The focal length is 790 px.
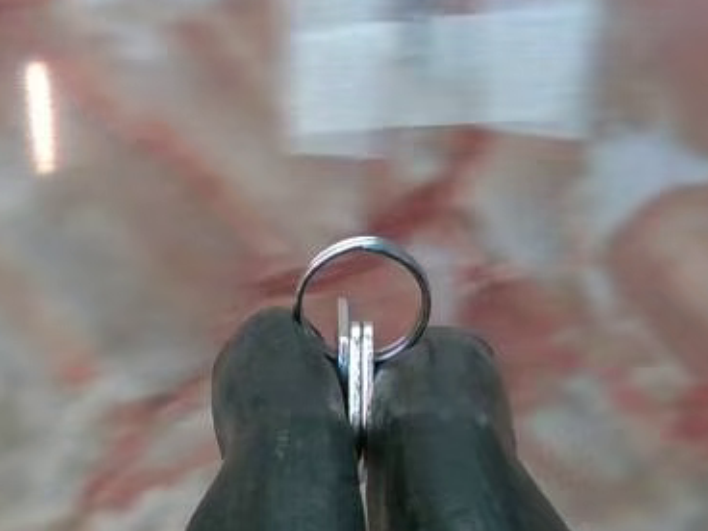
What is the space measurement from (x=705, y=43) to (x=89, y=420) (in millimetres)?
304

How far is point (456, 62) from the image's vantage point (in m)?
0.270

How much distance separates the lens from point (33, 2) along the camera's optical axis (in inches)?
11.93

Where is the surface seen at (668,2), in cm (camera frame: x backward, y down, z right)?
(-25.0, -7.9, 9.5)

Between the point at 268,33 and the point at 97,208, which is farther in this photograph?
the point at 97,208

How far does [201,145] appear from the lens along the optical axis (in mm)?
305

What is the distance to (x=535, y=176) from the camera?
0.276 metres

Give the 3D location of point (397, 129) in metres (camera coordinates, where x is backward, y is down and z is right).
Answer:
(-0.282, -0.048, 0.015)

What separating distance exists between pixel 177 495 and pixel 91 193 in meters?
0.155

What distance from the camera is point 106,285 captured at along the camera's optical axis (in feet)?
1.119

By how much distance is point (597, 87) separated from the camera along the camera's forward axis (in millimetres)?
262

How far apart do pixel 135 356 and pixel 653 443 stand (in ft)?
0.731

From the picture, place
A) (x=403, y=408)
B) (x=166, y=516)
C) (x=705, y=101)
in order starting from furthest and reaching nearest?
1. (x=166, y=516)
2. (x=705, y=101)
3. (x=403, y=408)

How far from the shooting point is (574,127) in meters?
0.268

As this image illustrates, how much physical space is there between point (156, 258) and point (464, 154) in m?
0.137

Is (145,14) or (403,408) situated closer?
(403,408)

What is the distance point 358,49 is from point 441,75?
3.0 centimetres

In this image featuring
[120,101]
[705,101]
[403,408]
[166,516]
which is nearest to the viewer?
[403,408]

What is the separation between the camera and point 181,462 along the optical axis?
366mm

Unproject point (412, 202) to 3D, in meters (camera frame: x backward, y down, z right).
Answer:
(-0.290, -0.022, 0.021)

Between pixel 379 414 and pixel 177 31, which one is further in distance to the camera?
pixel 177 31

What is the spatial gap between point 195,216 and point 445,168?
0.341 feet

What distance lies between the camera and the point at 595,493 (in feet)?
1.029
